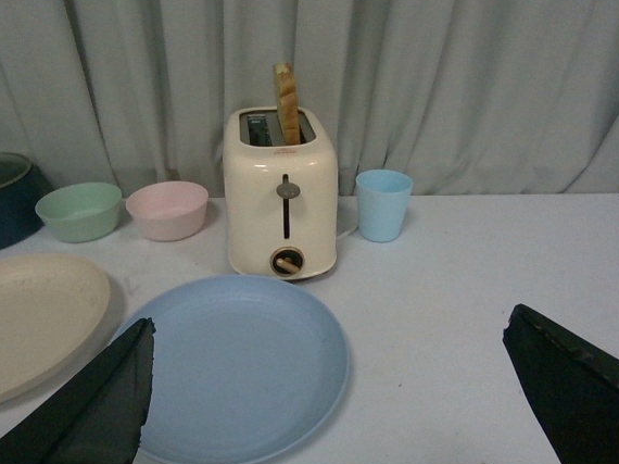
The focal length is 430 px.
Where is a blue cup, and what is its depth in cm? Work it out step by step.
Location: (387, 202)
Opposite edges: (384, 170), (384, 241)
Apparent size = 241 - 170 = 71 px
Physical size: about 10.5 cm
Depth = focal length * physical size / apparent size = 430 * 10.5 / 71 = 63.6 cm
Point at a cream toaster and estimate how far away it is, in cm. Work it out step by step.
Location: (280, 186)
Opposite edges: (225, 192), (337, 192)
Apparent size = 337 - 225 = 112 px
Physical size: about 12.6 cm
Depth = focal length * physical size / apparent size = 430 * 12.6 / 112 = 48.4 cm
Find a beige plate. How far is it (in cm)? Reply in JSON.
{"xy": [12, 318], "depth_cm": 48.4}
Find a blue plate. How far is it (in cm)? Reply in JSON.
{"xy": [251, 353], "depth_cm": 43.3}
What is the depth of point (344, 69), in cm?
58.7
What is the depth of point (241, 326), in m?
0.465
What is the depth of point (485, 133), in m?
0.662
